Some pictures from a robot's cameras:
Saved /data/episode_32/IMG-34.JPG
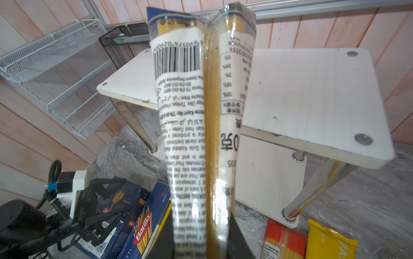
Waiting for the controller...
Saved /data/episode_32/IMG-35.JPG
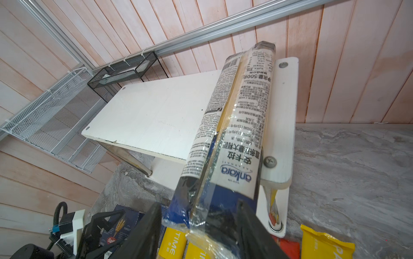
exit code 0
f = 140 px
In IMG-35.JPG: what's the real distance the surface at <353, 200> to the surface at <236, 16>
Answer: 51.7 centimeters
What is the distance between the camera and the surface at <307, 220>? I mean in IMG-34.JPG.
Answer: 38.2 centimeters
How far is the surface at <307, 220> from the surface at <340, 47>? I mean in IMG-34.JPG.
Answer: 43.6 centimeters
